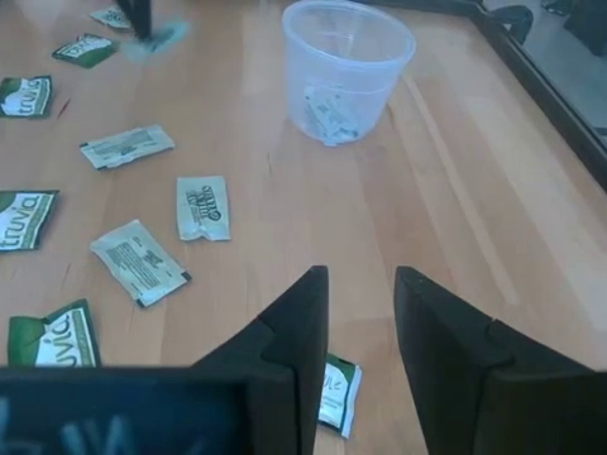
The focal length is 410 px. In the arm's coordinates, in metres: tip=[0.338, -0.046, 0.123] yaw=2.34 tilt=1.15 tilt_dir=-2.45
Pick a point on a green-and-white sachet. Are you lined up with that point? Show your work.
Green-and-white sachet: pixel (15, 215)
Where the gripper would land if lowered vertically: (299, 449)
Error right in the image ≈ -0.186 m
Error up in the image ≈ 0.121 m
Image right, in the arm's axes = (cos(yaw), sin(yaw)) = (cos(2.34), sin(2.34)) = (-0.696, 0.718)
Image up, in the arm's axes = (-sin(yaw), cos(yaw)) = (-0.718, -0.696)
Move = error right × image right + error up × image up = -0.186 × (-0.696, 0.718) + 0.121 × (-0.718, -0.696) = (0.043, -0.218) m
Target = tip + move = (0.338, -0.046) + (0.043, -0.218) = (0.381, -0.264) m
Distance to move = √(0.043² + (-0.218)²) = 0.222 m
Lined up (within 0.02 m)? 0.222 ≥ 0.02, so no
